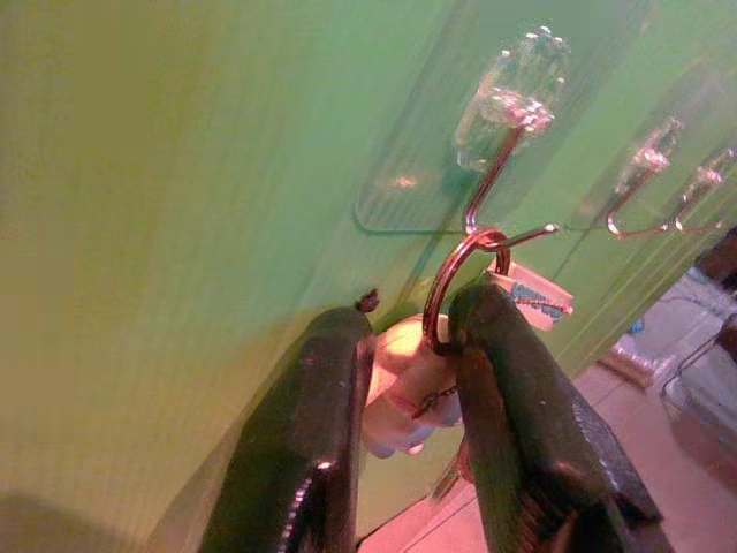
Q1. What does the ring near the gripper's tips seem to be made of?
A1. Shiny metal

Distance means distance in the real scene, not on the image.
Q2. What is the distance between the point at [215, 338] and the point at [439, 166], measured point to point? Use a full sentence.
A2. Measured point to point, the point at [215, 338] and the point at [439, 166] are 0.055 m apart.

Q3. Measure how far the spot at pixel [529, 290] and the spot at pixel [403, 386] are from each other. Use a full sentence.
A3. From the spot at pixel [529, 290] to the spot at pixel [403, 386] it is 0.038 m.

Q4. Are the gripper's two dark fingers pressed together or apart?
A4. Apart

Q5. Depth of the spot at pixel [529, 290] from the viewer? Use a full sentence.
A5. The camera is separated from the spot at pixel [529, 290] by 0.113 m.

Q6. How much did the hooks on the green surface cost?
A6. Can't tell from the photo.

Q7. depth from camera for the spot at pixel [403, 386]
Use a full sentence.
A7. The distance between the lens and the spot at pixel [403, 386] is 0.102 m.

